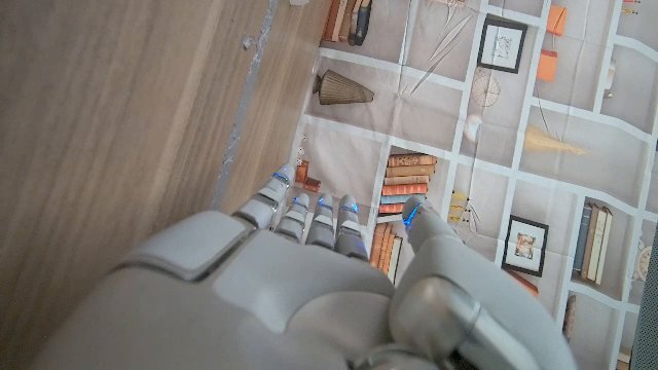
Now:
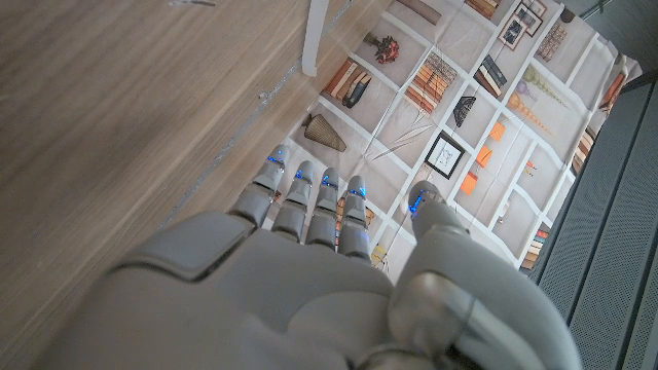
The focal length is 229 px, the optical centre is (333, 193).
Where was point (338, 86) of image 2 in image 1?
[338, 25]
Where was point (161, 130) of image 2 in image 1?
[77, 125]
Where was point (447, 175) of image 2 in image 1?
[514, 68]
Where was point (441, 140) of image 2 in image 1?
[490, 27]
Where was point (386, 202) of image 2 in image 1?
[445, 138]
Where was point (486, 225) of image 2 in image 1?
[590, 108]
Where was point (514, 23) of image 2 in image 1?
out of view
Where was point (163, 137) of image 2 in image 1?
[95, 141]
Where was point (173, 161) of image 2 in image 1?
[152, 185]
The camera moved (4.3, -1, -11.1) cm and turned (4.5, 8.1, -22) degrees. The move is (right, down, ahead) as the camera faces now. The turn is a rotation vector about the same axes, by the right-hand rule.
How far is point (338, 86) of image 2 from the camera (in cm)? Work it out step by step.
In image 1: (338, 25)
Lens distortion: small, but non-square pixels can throw off triangulation
Depth ≈ 66.2 cm
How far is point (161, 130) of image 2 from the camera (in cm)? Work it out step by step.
In image 1: (77, 125)
Lens distortion: small
Corrected for the turn = (77, 125) rotated by (-4.5, -8.1, 22) degrees = (55, 25)
Shift in x = 55 - 161 = -106 px
Pixels from centre = 55 - 333 = -278 px
Depth = (focal length * move right - pixels from centre * move ahead) / shift = (229 * 4.3 - (-278) * (-11.1)) / (-106) = (984.7 - 3085.8) / (-106) = -2101.1 / (-106) = 19.8 cm
